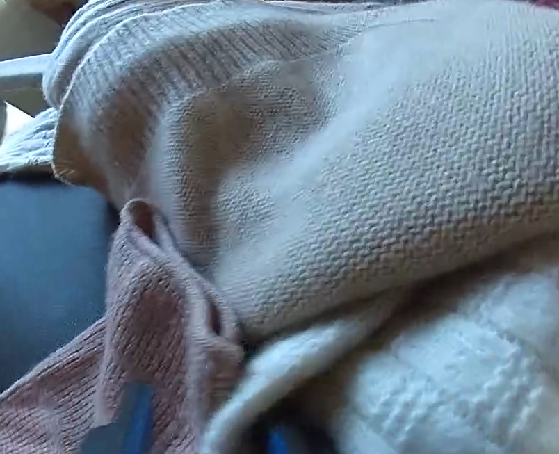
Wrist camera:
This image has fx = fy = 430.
Operator: Can you estimate how far the white sweater near (x=521, y=445) is from the beige sweater near (x=382, y=152)? Answer in cm.
Robot: around 7.3 cm
Operator: For this image, is the white sweater near (x=521, y=445) less than 4 cm away from the camera?
Robot: no
Operator: The beige sweater near (x=382, y=152) — depth? Answer in cm.
Robot: around 10.3 cm
Operator: How much is the distance from the point at (x=343, y=110) to the point at (x=264, y=28)? Answer in cm.
Robot: around 6.5 cm
